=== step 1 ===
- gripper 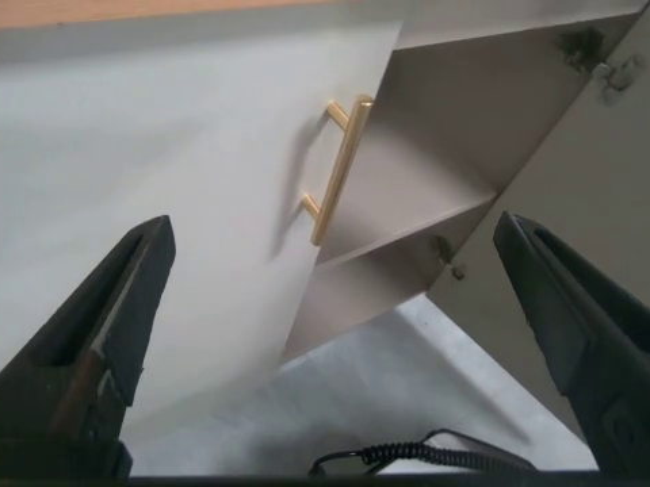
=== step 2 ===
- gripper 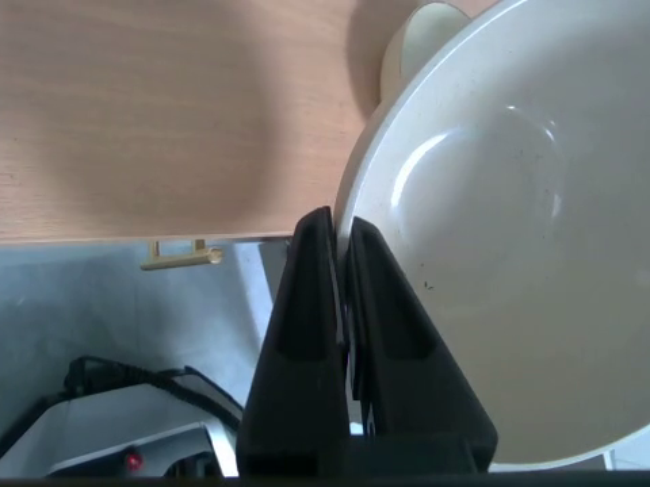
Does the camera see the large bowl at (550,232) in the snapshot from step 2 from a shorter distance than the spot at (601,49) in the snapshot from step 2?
No
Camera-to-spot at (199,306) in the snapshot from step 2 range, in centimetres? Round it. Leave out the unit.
93
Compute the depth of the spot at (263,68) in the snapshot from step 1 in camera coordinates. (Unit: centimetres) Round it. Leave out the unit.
25
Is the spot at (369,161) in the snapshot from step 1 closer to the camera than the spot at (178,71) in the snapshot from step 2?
No
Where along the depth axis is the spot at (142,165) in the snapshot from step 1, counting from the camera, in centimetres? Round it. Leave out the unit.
25
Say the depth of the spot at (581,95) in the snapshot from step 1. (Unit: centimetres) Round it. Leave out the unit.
57
